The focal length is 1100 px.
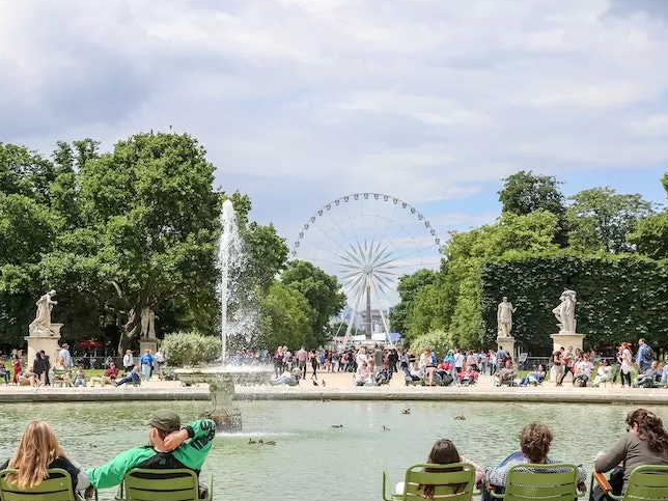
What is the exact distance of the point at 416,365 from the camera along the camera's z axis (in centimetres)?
3504

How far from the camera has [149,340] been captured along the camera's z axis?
3992cm

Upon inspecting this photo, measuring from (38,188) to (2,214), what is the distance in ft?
22.8

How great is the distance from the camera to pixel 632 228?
218 feet

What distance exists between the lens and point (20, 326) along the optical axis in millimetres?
42618

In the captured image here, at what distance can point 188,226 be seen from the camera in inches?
1594

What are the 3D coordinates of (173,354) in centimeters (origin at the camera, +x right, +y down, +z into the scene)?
(-557, 361, 3822)

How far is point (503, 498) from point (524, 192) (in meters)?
63.7

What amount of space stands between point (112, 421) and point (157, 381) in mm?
13986

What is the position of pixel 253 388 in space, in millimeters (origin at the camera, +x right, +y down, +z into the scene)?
(-2025, 3474, 27729)

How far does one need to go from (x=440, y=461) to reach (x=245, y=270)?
1484 inches

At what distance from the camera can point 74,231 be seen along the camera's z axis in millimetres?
41777

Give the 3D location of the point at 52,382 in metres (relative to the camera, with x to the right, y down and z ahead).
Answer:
(-7.29, 3.41, 28.40)

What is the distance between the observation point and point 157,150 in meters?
41.5

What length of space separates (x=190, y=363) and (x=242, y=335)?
38.4ft

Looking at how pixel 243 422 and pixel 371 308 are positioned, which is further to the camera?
pixel 371 308

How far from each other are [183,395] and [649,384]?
37.4 ft

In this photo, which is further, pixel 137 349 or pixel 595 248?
pixel 595 248

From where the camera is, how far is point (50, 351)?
3279 centimetres

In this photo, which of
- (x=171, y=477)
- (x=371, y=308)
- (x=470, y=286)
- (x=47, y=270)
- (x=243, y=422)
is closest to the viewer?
(x=171, y=477)

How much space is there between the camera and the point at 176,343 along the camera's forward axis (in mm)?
38535

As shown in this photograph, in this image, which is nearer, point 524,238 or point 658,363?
point 658,363

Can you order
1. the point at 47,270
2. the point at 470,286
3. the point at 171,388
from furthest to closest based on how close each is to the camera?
the point at 470,286
the point at 47,270
the point at 171,388
